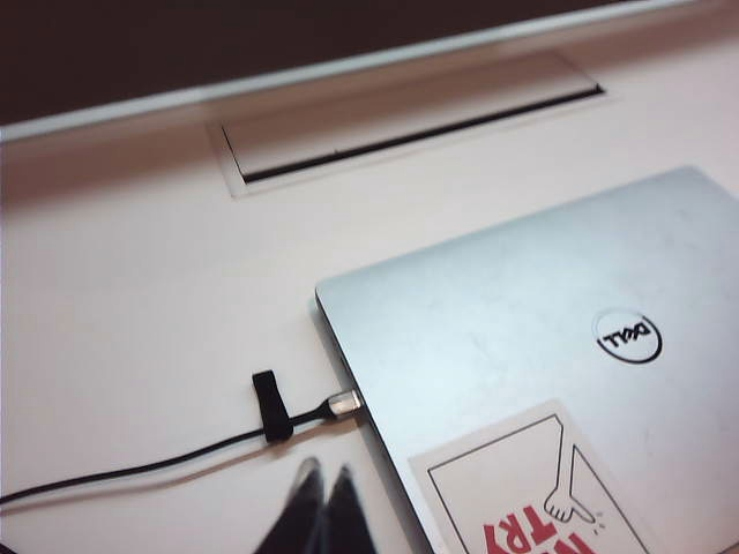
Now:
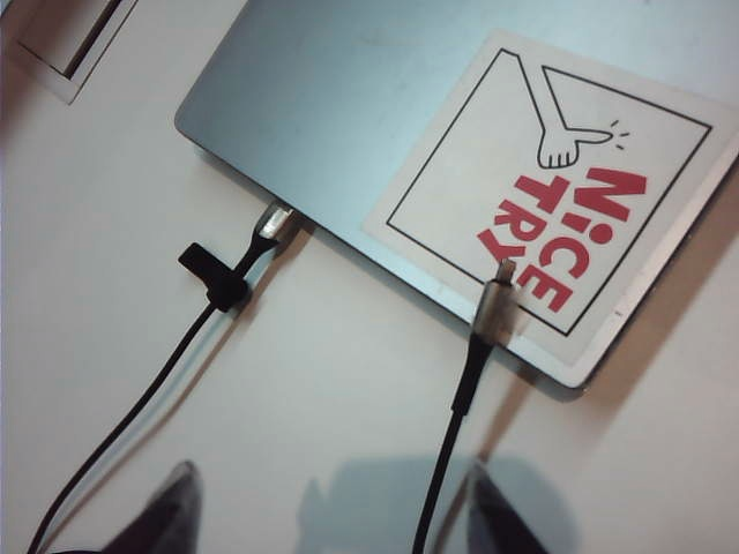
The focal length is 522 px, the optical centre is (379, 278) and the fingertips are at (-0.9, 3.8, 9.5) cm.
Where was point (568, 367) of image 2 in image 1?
out of view
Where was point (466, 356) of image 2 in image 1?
out of view
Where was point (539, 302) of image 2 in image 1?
out of view
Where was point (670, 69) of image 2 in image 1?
[645, 503]
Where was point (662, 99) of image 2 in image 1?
[631, 519]
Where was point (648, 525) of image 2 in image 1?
out of view
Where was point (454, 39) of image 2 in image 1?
[528, 385]
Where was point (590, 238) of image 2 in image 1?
out of view
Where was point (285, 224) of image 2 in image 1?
[352, 411]
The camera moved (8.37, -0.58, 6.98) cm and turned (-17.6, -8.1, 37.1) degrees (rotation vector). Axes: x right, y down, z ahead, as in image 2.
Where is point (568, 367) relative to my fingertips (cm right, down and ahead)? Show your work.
Match in image 1: out of view, so can't triangulate
Depth by eye ≈ 15.7 cm
Right of the camera = (x - centre x) * depth / focal length = (568 - 379) * 15.7 / 522 = 5.7 cm
Down from the camera = (y - centre y) * depth / focal length = (367 - 278) * 15.7 / 522 = 2.7 cm
From the fingertips = (right, down, depth) - fingertips = (5.7, 2.7, 15.7) - (-0.9, 3.8, 9.5) = (6.6, -1.1, 6.2) cm
Between the fingers? no
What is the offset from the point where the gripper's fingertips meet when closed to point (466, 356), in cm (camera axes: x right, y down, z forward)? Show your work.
Match in image 1: out of view, so can't triangulate
Depth by eye ≈ 19.1 cm
Right of the camera = (x - centre x) * depth / focal length = (466 - 379) * 19.1 / 522 = 3.2 cm
Down from the camera = (y - centre y) * depth / focal length = (356 - 278) * 19.1 / 522 = 2.9 cm
From the fingertips = (right, down, depth) - fingertips = (3.2, 2.9, 19.1) - (-0.9, 3.8, 9.5) = (4.1, -0.9, 9.6) cm
Between the fingers? no
